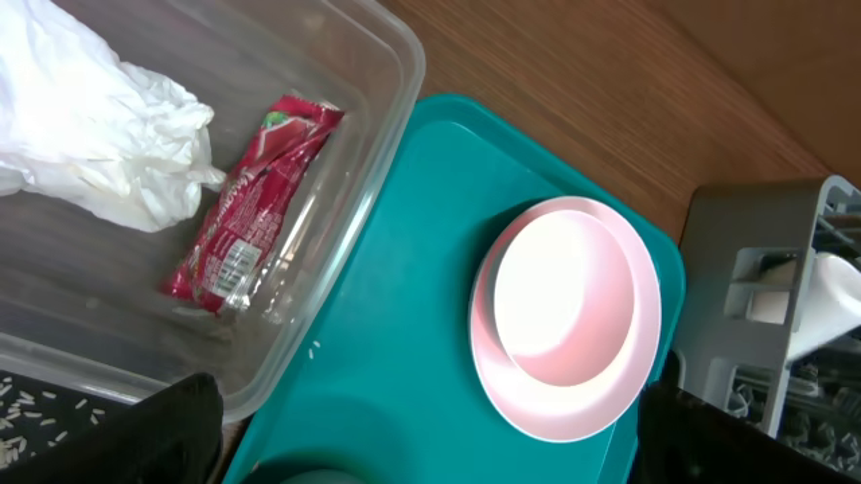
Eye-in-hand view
Q1. Cropping steadily from the left border, which object starts losing pixels first: the red wrapper or the white tissue?
A1. the white tissue

Q2. If a card slides sideways across the lens and the red wrapper is still visible after the white tissue is hidden, which side did the card come from, left or right?
A2. left

Q3. Which is safer from a crop that removes the bottom part of the photo, the white tissue or the red wrapper?
A3. the white tissue

Q4. When a scanner sweeps this picture from top to bottom, does it reach the white tissue later than the red wrapper?
A4. no

